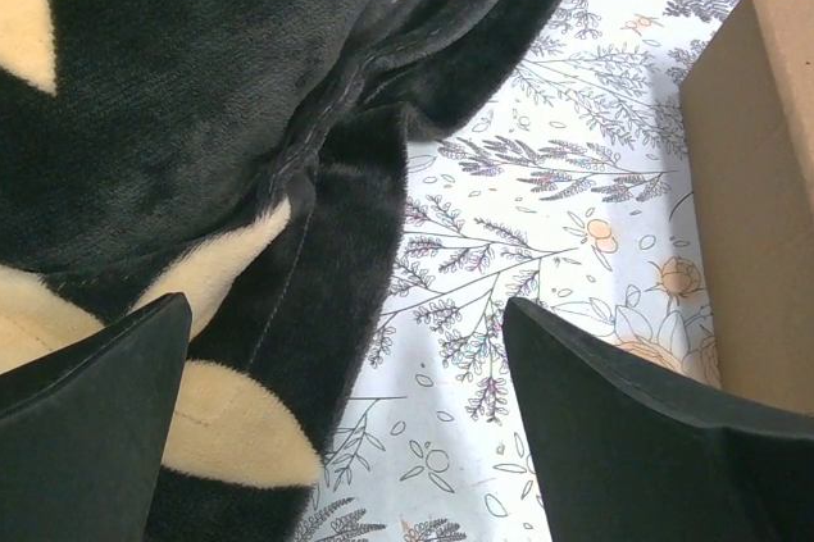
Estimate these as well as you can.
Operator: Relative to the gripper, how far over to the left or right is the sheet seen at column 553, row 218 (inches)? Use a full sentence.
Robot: Relative to the jaws, the side-to-side position of the sheet seen at column 553, row 218 is 3.6 inches to the right.
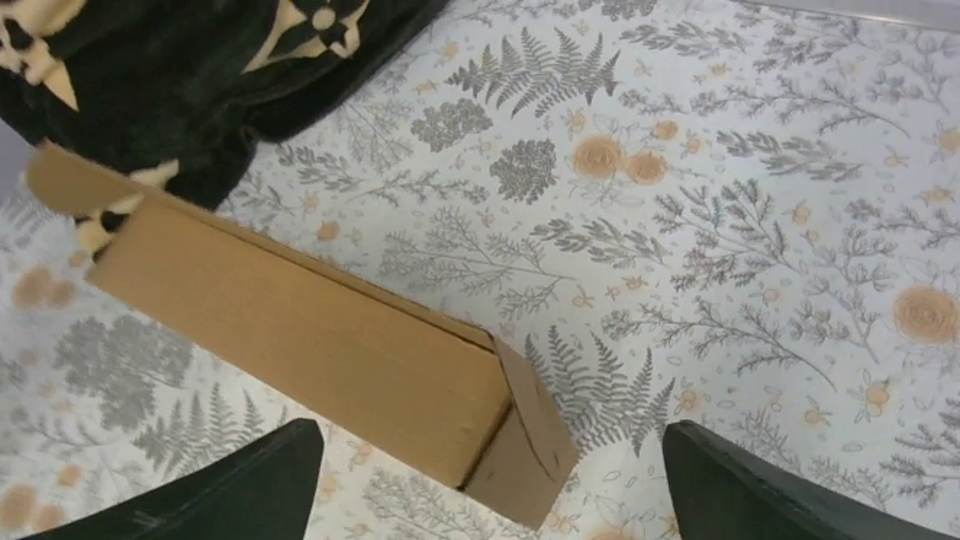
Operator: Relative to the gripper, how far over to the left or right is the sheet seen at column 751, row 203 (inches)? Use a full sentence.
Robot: Relative to the jaws, the side-to-side position of the sheet seen at column 751, row 203 is 7.6 inches to the right.
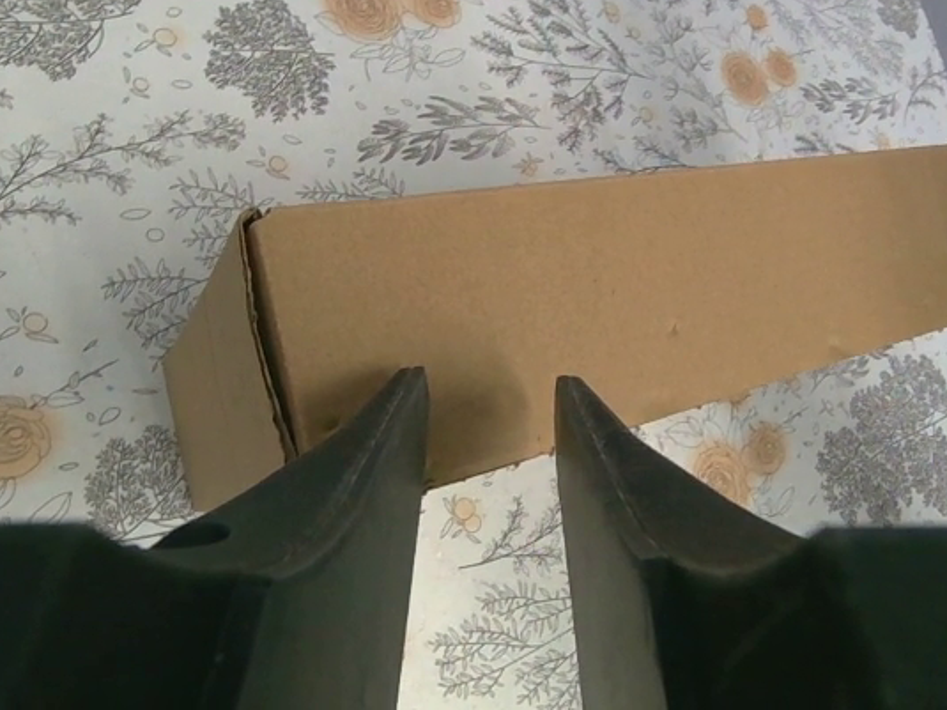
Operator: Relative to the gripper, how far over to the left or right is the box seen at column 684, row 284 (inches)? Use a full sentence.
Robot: Relative to the jaws, the side-to-side position of the box seen at column 684, row 284 is 1.9 inches to the right.
